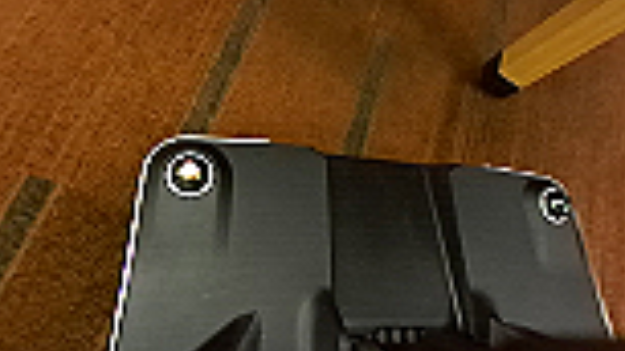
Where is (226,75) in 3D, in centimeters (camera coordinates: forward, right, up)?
(79.3, -18.3, 21.5)

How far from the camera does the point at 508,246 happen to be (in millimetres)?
530

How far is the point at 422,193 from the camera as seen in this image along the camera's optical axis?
1.826 feet

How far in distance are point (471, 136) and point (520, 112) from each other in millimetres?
196

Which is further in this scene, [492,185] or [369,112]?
[369,112]

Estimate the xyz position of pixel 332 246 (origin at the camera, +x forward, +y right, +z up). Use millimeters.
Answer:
(478, 26, -92)

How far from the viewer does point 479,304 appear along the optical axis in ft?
1.59

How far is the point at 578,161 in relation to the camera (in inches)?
41.15

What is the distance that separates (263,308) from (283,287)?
3.1cm

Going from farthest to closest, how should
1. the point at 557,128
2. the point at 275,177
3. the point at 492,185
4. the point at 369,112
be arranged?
the point at 557,128, the point at 369,112, the point at 492,185, the point at 275,177

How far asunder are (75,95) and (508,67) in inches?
39.91

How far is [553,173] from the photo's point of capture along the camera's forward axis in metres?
1.00

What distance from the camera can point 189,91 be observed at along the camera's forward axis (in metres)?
0.76

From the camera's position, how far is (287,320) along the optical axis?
41.6 cm

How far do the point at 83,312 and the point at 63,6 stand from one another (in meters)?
0.58

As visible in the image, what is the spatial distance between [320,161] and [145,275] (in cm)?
24.7

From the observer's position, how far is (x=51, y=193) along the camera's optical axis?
0.65 metres

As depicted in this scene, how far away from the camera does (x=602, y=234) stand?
1.01 meters

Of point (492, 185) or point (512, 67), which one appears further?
point (512, 67)

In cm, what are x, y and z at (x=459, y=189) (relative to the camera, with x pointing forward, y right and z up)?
(53.8, 21.4, -2.1)

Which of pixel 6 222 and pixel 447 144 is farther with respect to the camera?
pixel 447 144

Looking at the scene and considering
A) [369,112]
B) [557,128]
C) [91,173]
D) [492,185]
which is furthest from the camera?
[557,128]

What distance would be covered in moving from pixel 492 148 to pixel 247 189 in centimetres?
75.0
